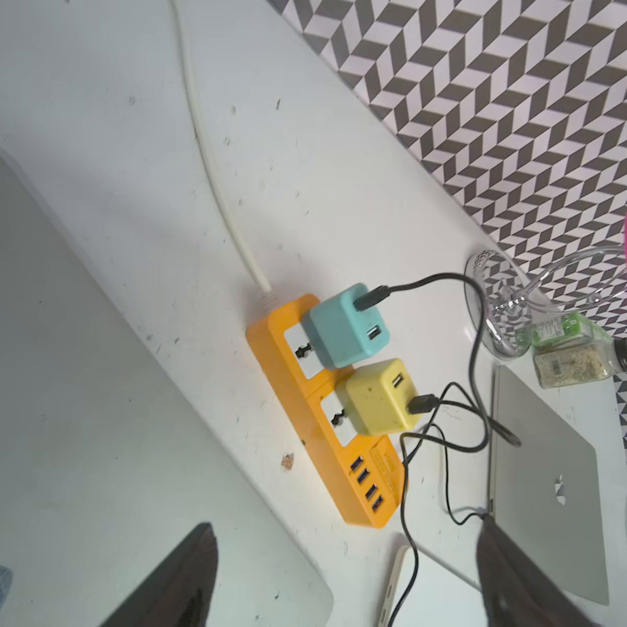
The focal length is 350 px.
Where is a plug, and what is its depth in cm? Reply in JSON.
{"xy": [347, 332], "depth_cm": 22.8}
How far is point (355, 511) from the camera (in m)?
0.257
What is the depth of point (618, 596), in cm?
55.9
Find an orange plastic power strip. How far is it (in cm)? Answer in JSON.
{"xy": [361, 468], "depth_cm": 25.7}
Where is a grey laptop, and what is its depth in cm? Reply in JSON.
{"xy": [542, 482], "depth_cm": 45.6}
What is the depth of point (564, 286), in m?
0.695
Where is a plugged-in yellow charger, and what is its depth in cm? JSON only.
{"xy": [375, 390], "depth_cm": 23.3}
